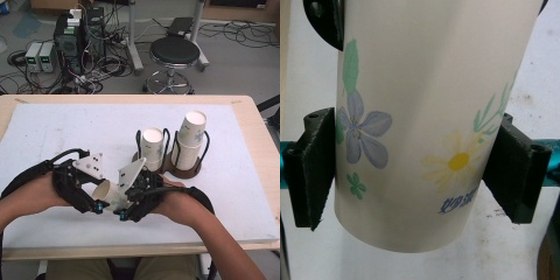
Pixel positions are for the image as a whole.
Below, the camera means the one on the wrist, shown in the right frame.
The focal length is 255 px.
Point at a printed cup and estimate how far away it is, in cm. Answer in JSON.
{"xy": [422, 117], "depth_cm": 5.6}
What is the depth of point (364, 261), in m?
0.172
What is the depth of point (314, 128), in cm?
7.5
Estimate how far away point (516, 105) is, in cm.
22.5
